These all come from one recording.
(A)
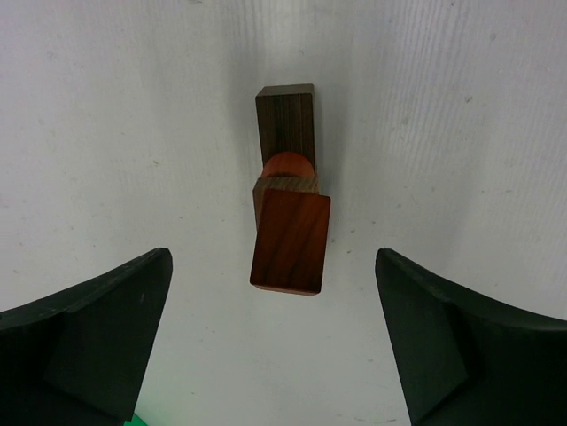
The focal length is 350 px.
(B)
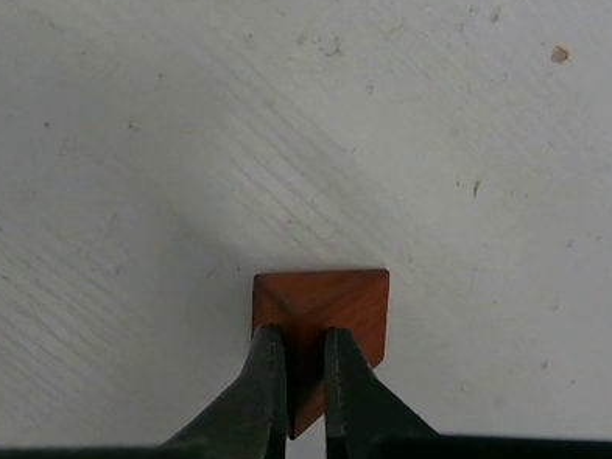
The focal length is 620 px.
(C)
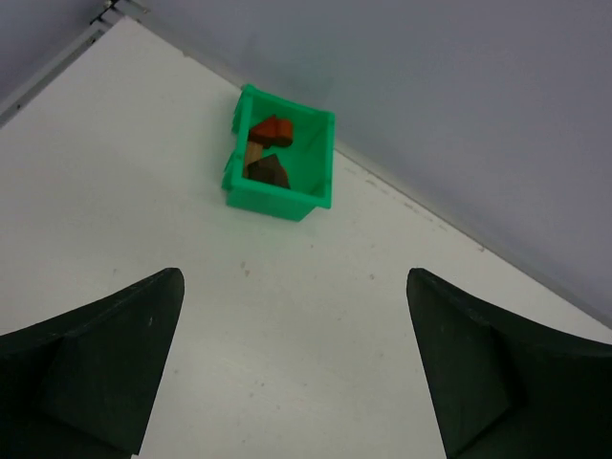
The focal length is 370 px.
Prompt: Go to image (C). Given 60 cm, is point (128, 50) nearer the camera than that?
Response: Yes.

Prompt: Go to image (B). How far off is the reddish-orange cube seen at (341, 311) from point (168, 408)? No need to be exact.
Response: Around 6 cm.

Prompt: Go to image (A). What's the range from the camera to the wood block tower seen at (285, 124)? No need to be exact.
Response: 19 cm or so.

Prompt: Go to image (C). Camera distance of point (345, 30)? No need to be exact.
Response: It's about 46 cm away.

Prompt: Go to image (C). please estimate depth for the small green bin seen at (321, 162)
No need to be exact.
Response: 48 cm.

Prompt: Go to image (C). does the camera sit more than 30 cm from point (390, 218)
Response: Yes.

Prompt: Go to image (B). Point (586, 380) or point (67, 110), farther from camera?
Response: Point (586, 380) lies farther out.

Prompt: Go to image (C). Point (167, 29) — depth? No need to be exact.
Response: Around 51 cm.

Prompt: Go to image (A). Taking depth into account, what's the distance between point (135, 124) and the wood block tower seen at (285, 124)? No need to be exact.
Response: Looks like 11 cm.

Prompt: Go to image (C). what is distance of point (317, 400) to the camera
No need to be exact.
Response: Looks like 43 cm.

